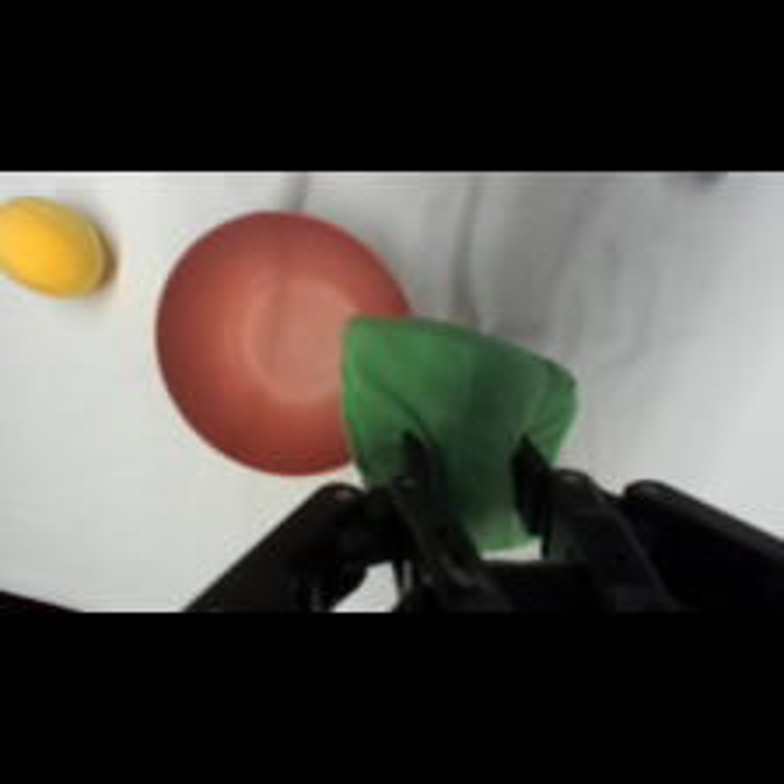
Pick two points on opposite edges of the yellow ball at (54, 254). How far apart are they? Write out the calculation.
Actual span ≈ 6.4 cm
Endpoints: (54, 201), (54, 295)
Span in pixels = 295 - 201 = 94 px
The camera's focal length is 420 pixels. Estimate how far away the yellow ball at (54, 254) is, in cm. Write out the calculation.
Distance = focal length * actual span / span in pixels = 420 * 6.4 / 94 = 28.6 cm
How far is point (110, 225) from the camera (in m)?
0.329
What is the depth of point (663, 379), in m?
0.319
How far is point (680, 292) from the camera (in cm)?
30.4
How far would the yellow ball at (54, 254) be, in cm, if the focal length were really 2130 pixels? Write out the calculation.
Distance = focal length * actual span / span in pixels = 2130 * 6.4 / 94 = 145.0 cm
